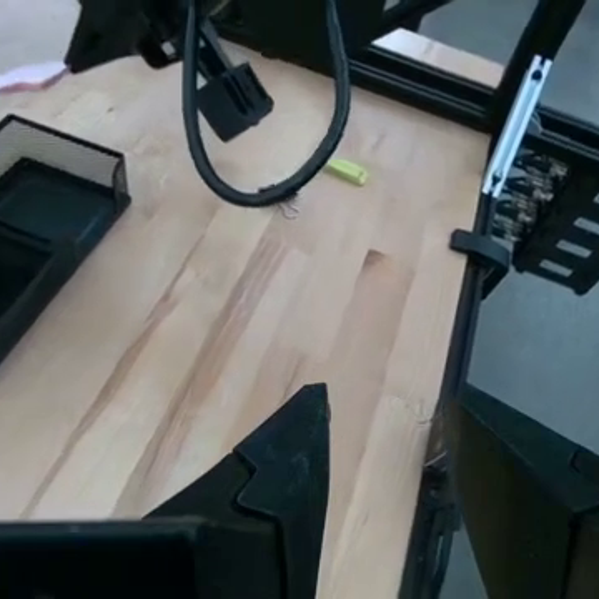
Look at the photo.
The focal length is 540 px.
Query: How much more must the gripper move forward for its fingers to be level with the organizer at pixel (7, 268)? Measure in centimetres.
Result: about 29.4 centimetres
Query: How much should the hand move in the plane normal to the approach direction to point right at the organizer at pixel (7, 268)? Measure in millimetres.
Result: 258 millimetres left, 57 millimetres down
